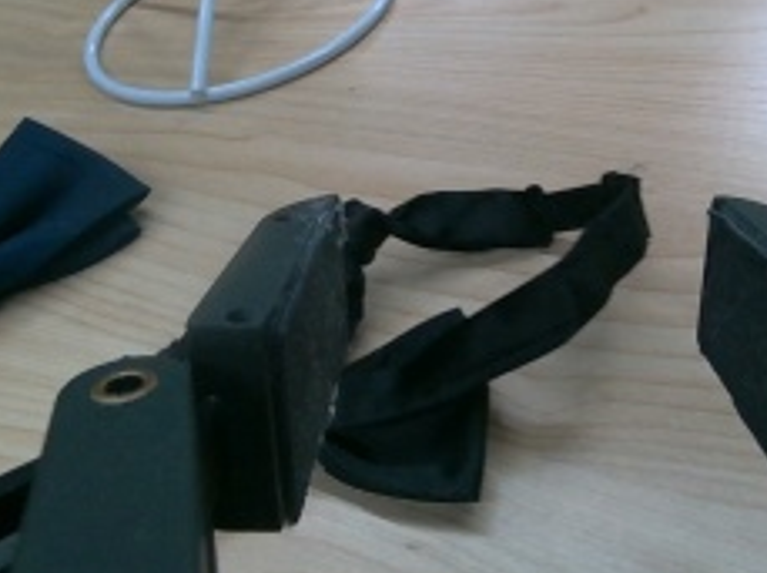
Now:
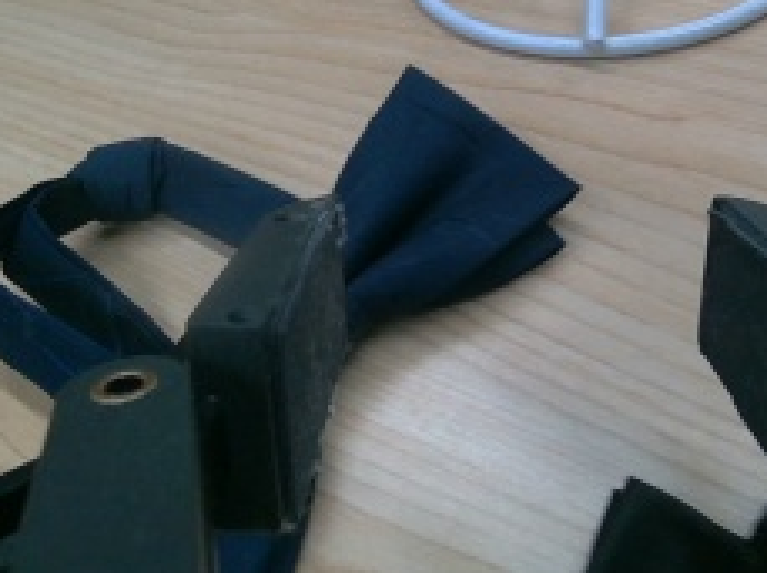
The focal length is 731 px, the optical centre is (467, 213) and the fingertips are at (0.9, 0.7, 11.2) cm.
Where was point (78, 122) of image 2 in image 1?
out of view
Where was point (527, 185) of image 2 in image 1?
[108, 190]
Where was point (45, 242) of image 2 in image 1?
out of view
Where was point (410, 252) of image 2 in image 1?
[13, 243]
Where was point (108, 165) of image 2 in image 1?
out of view
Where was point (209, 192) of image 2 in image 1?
out of view
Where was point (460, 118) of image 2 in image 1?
[61, 150]
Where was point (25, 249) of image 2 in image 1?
out of view
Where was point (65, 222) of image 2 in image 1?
out of view
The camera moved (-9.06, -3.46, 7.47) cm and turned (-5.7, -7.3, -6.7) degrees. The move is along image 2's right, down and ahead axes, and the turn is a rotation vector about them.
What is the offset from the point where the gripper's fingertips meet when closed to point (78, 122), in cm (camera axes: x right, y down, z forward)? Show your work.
Match in image 1: out of view, so can't triangulate
Depth by eye ≈ 22.4 cm
Right of the camera = (x − centre x) × depth / focal length = (78 − 467) × 22.4 / 731 = -11.9 cm
Down from the camera = (y − centre y) × depth / focal length = (122 − 213) × 22.4 / 731 = -2.8 cm
From the fingertips = (right, down, depth) − fingertips = (-11.9, -2.8, 22.4) − (0.9, 0.7, 11.2) = (-12.8, -3.5, 11.2) cm
Between the fingers? no
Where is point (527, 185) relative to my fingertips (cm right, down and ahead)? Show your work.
Match in image 1: (108, 190)
Lens distortion: small
Without the rotation = (108, 190) rotated by (5.7, 7.3, 6.7) degrees = (223, 85)
Shift in x = 223 − 527 = -304 px
Pixels from centre = 223 − 467 = -244 px
Depth = (focal length × move right − pixels from centre × move ahead) / shift = (731 × (-9.06) − (-244) × 7.47) / (-304) = (-6622.86 − (-1822.68)) / (-304) = -4800.18 / (-304) = 15.8 cm
Right of the camera = (x − centre x) × depth / focal length = (527 − 467) × 15.8 / 731 = 1.3 cm
Down from the camera = (y − centre y) × depth / focal length = (185 − 213) × 15.8 / 731 = -0.6 cm
From the fingertips = (right, down, depth) − fingertips = (1.3, -0.6, 15.8) − (0.9, 0.7, 11.2) = (0.4, -1.3, 4.6) cm
Between the fingers? no
